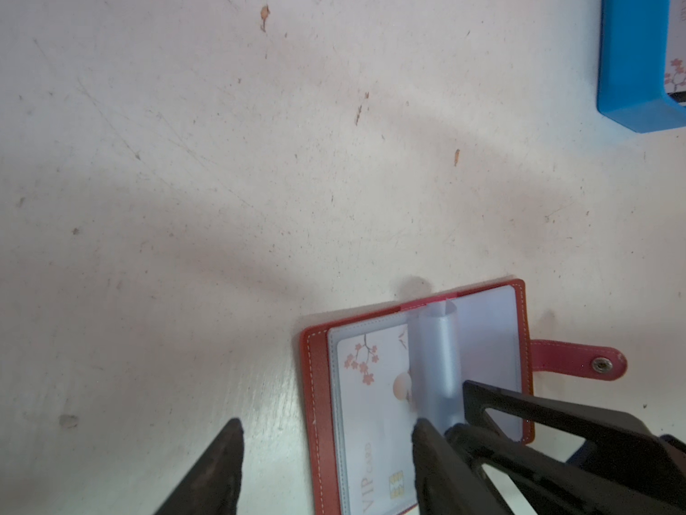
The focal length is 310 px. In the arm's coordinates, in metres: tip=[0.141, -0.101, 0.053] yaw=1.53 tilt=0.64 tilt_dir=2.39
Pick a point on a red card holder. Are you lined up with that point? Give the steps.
Red card holder: pixel (587, 361)
Where the gripper would land if lowered straight down: (278, 386)
Gap right in the image ≈ 0.183 m
Gap up in the image ≈ -0.005 m, after correcting for the viewing angle (in raw pixels, the point is above the landing spot)
Image right, in the arm's axes = (cos(yaw), sin(yaw)) = (cos(1.53), sin(1.53)) = (0.041, 0.999)
Image up, in the arm's axes = (-sin(yaw), cos(yaw)) = (-0.999, 0.041)
Move = gap right × image right + gap up × image up = 0.183 × (0.041, 0.999) + (-0.005) × (-0.999, 0.041) = (0.012, 0.183) m
New position = tip + move = (0.141, -0.101) + (0.012, 0.183) = (0.153, 0.082) m
Distance to move = √(0.012² + 0.183²) = 0.183 m
Lined up (within 0.02 m)? 0.183 ≥ 0.02, so no
